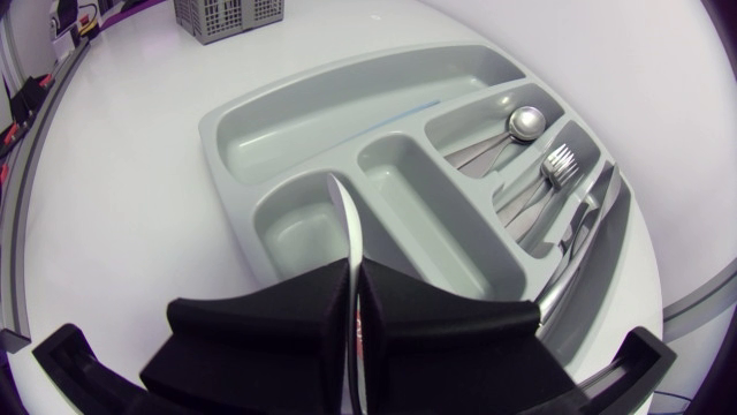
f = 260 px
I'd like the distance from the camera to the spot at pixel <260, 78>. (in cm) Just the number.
24.8
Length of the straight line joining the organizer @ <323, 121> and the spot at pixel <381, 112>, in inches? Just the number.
2.3
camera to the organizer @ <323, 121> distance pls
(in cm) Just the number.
21.9
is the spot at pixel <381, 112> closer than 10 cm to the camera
no
